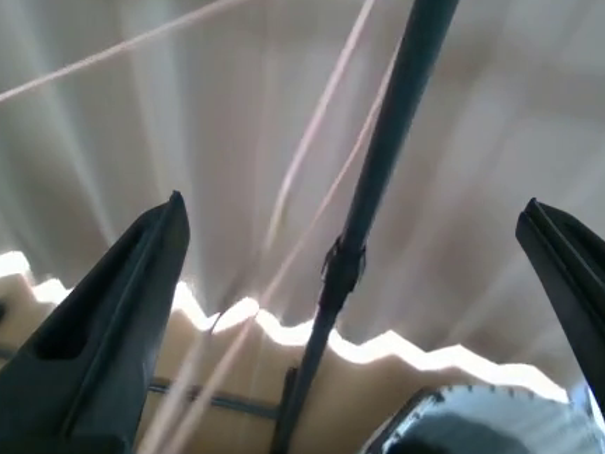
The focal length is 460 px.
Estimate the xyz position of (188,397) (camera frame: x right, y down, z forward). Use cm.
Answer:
(-25.6, 38.3, 102.9)

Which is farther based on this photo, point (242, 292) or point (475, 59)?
point (242, 292)

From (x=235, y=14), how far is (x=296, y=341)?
774mm

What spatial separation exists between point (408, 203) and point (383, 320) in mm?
406

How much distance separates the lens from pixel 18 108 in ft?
2.342

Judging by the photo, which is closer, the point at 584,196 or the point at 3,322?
the point at 584,196

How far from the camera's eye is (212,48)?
2.038 feet

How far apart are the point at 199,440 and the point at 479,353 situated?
28.02 inches

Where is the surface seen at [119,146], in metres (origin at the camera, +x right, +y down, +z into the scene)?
(-0.300, -0.132, 0.765)

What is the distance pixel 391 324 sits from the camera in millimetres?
1151

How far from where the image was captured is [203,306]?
114.3 centimetres

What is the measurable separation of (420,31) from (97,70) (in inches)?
19.82

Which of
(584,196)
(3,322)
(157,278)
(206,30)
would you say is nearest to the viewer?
(157,278)

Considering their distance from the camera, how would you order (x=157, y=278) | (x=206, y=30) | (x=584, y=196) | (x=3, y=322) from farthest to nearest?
(x=3, y=322), (x=584, y=196), (x=206, y=30), (x=157, y=278)

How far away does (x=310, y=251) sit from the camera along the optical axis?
0.974 m

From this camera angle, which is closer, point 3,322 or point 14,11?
point 14,11

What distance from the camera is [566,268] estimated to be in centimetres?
18.3

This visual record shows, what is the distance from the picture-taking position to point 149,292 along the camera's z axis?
18.2 centimetres

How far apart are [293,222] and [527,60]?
1.634 feet

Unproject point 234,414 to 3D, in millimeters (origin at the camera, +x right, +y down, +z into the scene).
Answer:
(-151, 417, 1014)

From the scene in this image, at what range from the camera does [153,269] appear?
19.0 cm

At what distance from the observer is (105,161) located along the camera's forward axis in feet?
2.635

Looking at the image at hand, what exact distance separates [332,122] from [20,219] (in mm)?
711
